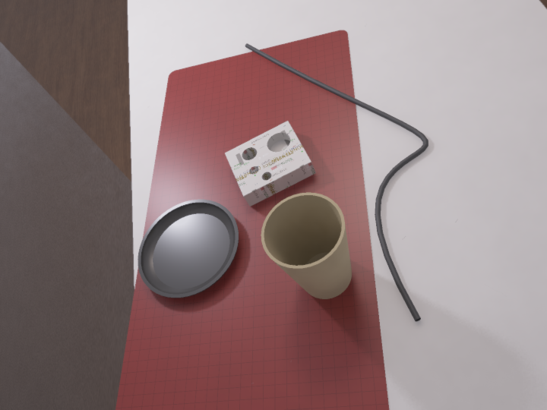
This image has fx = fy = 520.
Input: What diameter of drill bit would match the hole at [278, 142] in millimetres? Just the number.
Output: 32
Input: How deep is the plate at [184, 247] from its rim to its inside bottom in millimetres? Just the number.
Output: 11
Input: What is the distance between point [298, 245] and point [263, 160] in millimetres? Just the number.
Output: 148
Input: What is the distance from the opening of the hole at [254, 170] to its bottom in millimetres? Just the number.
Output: 6
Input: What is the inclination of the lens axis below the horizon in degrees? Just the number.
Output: 53
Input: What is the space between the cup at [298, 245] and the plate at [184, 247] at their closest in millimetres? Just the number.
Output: 81
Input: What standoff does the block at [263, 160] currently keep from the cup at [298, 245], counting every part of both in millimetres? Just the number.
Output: 104
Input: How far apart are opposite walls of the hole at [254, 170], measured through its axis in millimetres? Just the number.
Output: 13
